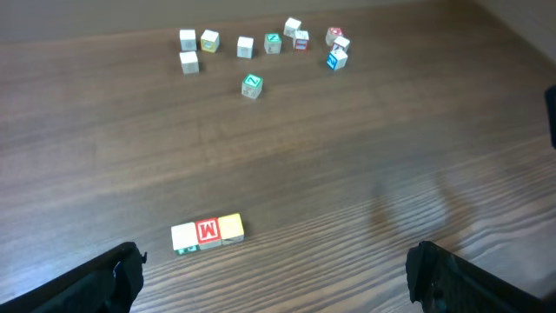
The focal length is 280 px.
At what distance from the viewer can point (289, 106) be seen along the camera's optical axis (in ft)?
1.76

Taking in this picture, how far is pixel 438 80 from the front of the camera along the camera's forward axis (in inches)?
25.43

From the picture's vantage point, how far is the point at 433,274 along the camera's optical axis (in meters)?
0.09

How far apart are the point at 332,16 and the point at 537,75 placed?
1.787ft

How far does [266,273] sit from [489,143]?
51.3cm

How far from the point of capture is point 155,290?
1.141ft

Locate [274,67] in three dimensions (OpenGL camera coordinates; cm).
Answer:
(-0.9, 18.8, -58.9)

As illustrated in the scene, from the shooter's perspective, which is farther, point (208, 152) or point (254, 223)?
point (208, 152)

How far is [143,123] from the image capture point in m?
0.47

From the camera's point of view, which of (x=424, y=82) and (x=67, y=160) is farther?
(x=424, y=82)

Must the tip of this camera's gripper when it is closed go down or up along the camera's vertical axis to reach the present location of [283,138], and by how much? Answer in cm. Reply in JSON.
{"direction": "up", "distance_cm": 6.7}

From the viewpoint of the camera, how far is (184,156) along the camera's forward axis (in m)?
0.45

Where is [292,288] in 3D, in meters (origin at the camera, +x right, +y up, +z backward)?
(0.018, -0.173, -0.372)

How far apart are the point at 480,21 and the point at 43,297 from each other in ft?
3.56

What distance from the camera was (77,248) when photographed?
14.16 inches

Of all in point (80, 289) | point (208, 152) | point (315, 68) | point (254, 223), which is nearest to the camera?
point (80, 289)

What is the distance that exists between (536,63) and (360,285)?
2.620ft

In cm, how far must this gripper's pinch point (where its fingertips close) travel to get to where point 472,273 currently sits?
5.6

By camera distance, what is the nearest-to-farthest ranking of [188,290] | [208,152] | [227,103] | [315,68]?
[188,290], [208,152], [227,103], [315,68]

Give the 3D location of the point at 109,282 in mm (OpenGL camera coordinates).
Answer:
(-48, -35, -79)

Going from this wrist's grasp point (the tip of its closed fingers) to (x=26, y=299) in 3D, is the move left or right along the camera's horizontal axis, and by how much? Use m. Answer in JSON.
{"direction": "left", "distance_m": 0.052}

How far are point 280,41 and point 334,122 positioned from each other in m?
0.21

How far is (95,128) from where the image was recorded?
1.492 ft

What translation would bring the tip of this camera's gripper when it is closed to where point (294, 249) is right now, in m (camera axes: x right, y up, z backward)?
(0.022, -0.096, -0.304)

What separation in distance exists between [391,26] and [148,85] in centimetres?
61.7

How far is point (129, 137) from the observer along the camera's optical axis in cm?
45.4
